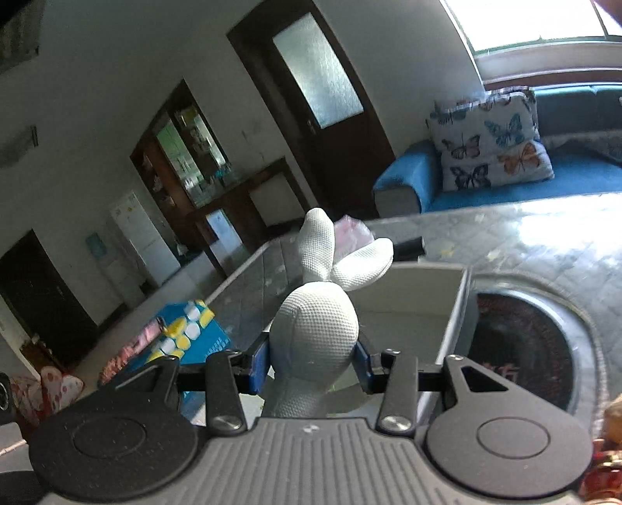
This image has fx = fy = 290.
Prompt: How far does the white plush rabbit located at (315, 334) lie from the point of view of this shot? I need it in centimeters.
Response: Looks like 11.4 cm.

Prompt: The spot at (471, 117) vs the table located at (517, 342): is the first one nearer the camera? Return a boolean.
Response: false

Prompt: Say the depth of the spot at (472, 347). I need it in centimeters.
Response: Roughly 24.6 cm from the viewpoint.

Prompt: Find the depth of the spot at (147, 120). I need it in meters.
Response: It's roughly 3.008 m from the lens.

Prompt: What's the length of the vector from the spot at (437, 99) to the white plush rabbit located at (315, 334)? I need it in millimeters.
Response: I get 1758 mm.

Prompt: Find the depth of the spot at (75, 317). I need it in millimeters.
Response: That's 3211 mm.

